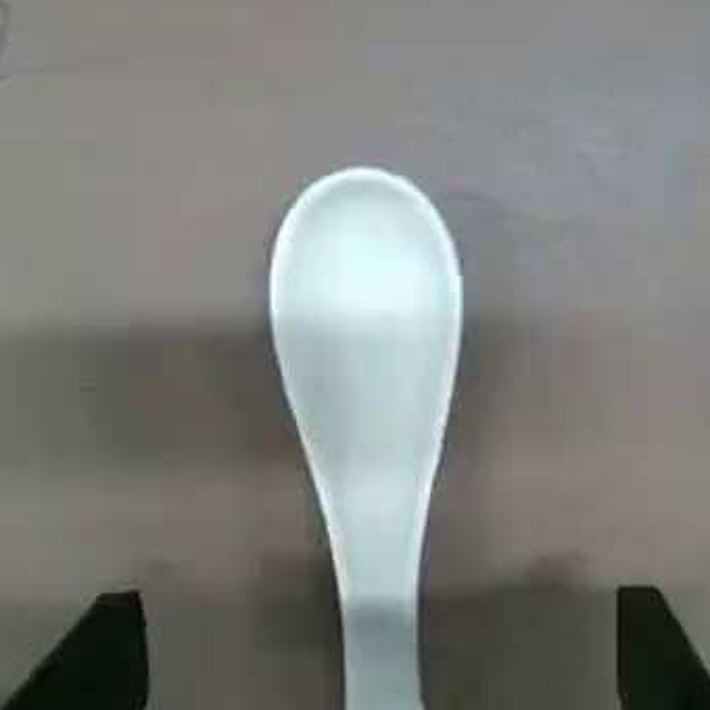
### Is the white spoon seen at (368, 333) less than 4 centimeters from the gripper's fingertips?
No

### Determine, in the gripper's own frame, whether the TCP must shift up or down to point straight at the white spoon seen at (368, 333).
Up

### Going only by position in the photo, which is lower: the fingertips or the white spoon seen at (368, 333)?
The fingertips

